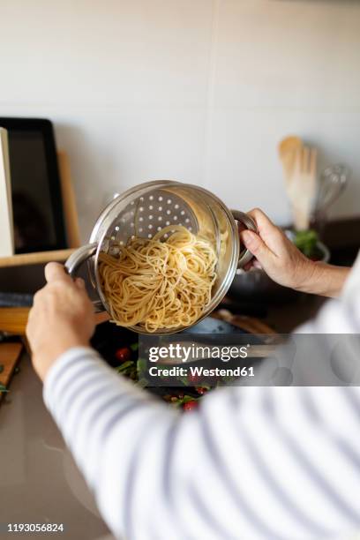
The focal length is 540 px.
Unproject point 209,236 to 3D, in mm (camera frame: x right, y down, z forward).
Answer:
(46, -51, 834)

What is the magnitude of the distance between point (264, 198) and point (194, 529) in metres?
1.02

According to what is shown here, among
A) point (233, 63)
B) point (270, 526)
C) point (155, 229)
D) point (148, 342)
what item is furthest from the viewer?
point (233, 63)

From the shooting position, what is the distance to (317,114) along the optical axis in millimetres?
1325

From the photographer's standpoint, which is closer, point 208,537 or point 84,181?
point 208,537

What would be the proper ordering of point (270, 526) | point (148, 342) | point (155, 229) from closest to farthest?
point (270, 526) → point (155, 229) → point (148, 342)

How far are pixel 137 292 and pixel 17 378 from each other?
0.36 metres

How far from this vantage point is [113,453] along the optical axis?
1.47 ft

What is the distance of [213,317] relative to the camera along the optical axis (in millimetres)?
1117

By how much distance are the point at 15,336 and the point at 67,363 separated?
615 millimetres

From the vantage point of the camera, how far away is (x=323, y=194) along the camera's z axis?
1404 millimetres

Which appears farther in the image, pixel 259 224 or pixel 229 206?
pixel 229 206

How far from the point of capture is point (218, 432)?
1.38 feet

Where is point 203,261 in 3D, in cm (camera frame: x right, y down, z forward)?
(4, -1, 81)

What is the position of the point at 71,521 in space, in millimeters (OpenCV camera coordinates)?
(-148, 343, 735)

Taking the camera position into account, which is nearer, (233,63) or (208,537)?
(208,537)

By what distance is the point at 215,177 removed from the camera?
1.27m

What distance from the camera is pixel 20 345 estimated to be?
105cm

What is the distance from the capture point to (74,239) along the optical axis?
111cm

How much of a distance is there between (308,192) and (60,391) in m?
1.00

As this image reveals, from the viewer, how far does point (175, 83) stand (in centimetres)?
113

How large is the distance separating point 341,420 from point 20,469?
0.58 m

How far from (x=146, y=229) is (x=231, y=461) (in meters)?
0.45
